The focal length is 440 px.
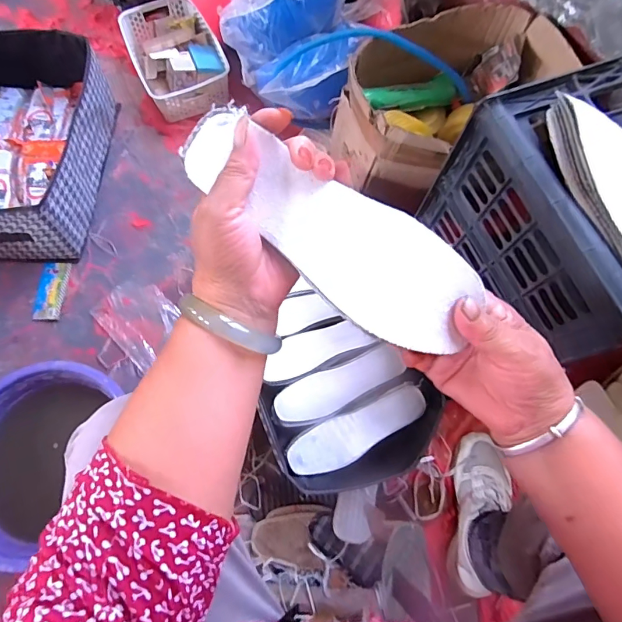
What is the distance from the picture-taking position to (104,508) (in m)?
0.24

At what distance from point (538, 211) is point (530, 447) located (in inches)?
9.65

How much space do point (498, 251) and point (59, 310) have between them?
2.579ft

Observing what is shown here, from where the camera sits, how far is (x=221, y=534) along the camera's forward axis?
0.28 m

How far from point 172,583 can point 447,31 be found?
3.031ft

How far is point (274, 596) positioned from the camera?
67.9cm

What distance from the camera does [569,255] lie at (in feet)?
1.39

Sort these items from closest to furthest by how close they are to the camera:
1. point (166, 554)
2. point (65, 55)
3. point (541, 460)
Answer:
1. point (166, 554)
2. point (541, 460)
3. point (65, 55)

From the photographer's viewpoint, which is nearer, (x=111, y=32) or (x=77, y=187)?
(x=77, y=187)

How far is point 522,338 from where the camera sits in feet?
0.96

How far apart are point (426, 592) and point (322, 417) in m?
0.29

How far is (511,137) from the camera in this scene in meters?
0.45

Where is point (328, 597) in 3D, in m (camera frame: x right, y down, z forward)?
(0.024, 0.437, 0.692)

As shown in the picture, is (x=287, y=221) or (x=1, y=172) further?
(x=1, y=172)

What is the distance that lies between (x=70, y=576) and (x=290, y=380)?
0.51 m

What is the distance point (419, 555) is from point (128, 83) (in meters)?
1.18

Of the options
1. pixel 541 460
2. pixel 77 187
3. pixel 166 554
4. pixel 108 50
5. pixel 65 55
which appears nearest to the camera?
pixel 166 554

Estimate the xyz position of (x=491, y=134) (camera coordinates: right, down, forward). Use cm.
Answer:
(18.8, -18.6, 46.4)

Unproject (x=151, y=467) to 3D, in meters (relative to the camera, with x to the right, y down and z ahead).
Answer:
(-0.094, 0.092, 0.255)

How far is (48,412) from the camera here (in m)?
0.72

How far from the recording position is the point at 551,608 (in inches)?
16.25

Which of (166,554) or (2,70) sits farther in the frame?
(2,70)

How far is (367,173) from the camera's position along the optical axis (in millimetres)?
797
